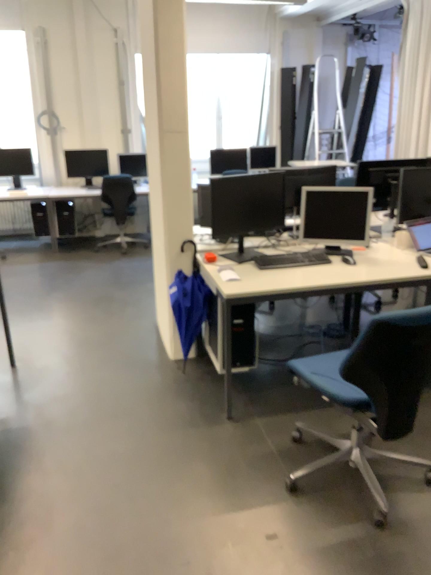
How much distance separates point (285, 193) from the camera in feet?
10.7

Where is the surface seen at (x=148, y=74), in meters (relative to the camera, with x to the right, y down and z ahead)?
(-0.38, -1.19, 2.78)

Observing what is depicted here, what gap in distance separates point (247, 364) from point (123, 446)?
845 mm

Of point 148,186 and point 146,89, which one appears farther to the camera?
point 148,186

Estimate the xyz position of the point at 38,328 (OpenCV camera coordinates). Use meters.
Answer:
(-1.40, 0.37, 3.84)

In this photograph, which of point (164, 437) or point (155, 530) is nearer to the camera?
point (155, 530)

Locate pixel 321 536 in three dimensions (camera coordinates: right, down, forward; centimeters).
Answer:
(41, 99, 188)

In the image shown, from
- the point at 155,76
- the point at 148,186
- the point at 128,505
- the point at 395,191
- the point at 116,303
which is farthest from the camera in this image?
the point at 116,303

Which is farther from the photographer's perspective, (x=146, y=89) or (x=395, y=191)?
(x=395, y=191)

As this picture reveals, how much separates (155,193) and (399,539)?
2.18 meters

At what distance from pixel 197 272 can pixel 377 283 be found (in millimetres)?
1063

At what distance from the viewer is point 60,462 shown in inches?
90.5

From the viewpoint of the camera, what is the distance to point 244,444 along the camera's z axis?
241cm

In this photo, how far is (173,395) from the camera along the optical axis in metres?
2.87

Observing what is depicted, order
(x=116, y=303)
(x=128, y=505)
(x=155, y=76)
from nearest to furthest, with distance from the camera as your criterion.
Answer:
(x=128, y=505), (x=155, y=76), (x=116, y=303)

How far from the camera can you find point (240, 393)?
2.88 m

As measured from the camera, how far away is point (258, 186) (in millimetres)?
2963

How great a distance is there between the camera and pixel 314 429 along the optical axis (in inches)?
96.9

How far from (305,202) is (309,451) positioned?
1.52 meters

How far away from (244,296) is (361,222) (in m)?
1.04

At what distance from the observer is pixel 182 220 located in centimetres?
304

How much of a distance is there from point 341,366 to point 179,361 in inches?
61.3

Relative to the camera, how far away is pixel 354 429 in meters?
2.42
